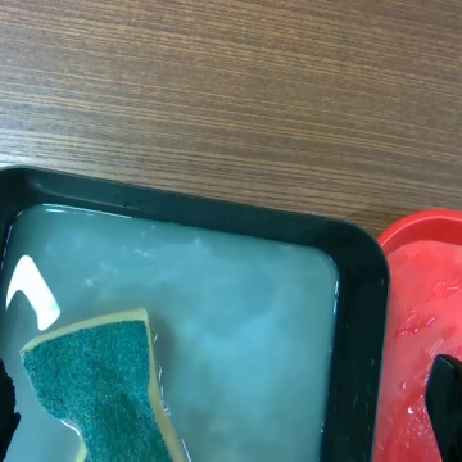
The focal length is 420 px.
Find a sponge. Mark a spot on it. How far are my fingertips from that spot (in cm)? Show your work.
Where the fingertips would meet: at (216, 379), depth ~ 9.5 cm
Sponge: at (89, 363), depth ~ 17.6 cm
Ahead = object depth - fingertip depth = 17.6 - 9.5 = 8.1 cm
Right of the fingertips ~ -5.5 cm
Down from the fingertips ~ 2.2 cm
Straight-line distance = sqrt(ahead**2 + right**2 + down**2) = sqrt(8.1**2 + (-5.5)**2 + 2.2**2) = 10.0 cm
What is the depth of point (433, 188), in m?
0.24
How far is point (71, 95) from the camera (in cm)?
22.6
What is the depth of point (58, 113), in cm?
22.4
